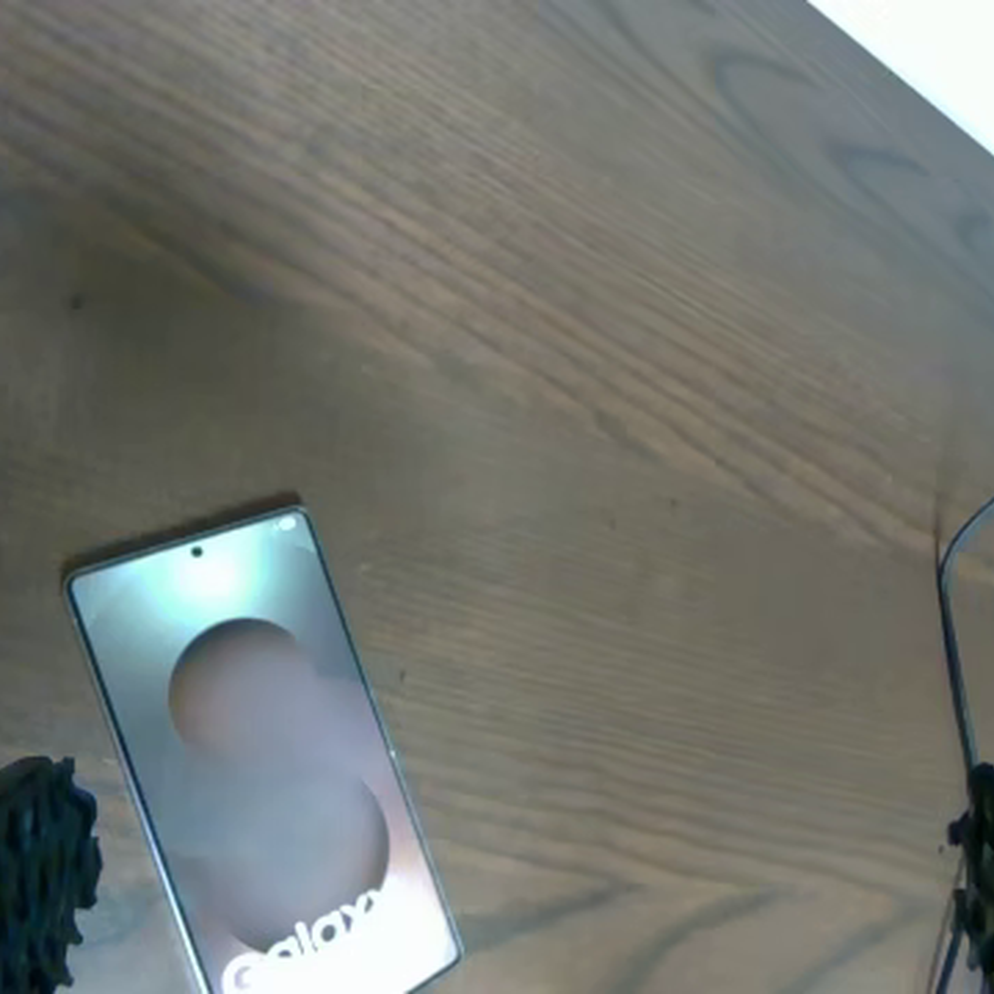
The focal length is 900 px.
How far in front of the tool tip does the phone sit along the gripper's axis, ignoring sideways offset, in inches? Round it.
6 inches
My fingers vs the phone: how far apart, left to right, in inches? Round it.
Left 4 inches
